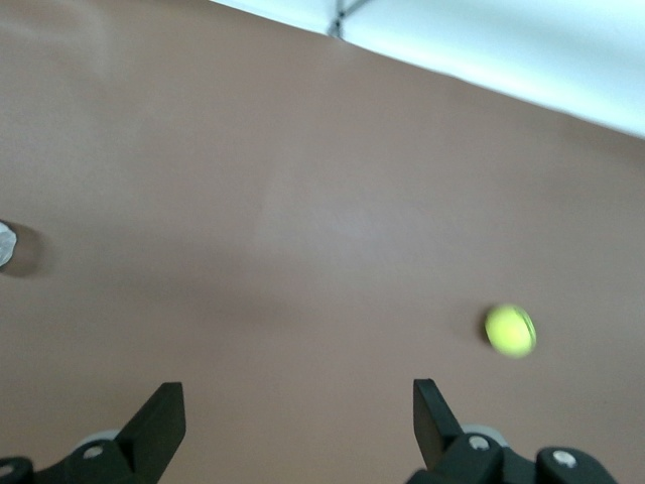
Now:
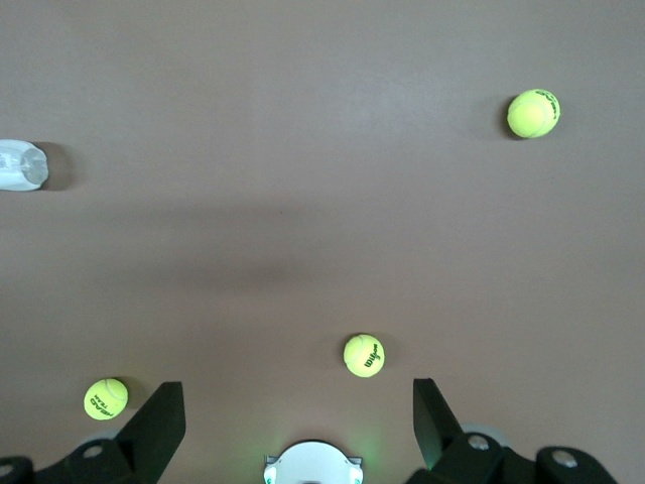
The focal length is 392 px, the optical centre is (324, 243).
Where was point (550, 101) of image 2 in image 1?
[528, 326]
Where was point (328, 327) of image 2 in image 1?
out of view
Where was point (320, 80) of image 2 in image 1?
[321, 244]
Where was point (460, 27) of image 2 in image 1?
[457, 233]
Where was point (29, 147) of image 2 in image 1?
[3, 230]
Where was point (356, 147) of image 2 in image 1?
[339, 314]
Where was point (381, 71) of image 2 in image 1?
[379, 251]
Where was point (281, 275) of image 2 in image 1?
[227, 426]
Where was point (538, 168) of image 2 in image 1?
[505, 376]
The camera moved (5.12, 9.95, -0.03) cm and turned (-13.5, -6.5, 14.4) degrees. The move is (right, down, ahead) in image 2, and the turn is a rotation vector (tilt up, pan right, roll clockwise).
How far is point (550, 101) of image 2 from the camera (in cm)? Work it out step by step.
Match in image 1: (528, 326)
Lens distortion: small
Corrected for the turn = (528, 326) rotated by (13.5, 6.5, -14.4) degrees = (590, 174)
Disparity in y = 174 - 101 = 73 px
Pixels from centre = 174 - 243 = -69 px
Depth = (focal length * move down - pixels from centre * move ahead) / disparity = (392 * 9.95 - (-69) * (-0.03)) / 73 = (3900.4 - 2.07) / 73 = 3898.33 / 73 = 53.4 cm
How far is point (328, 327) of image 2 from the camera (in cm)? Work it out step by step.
Match in image 1: out of view, so can't triangulate
Depth by eye ~ 68.3 cm
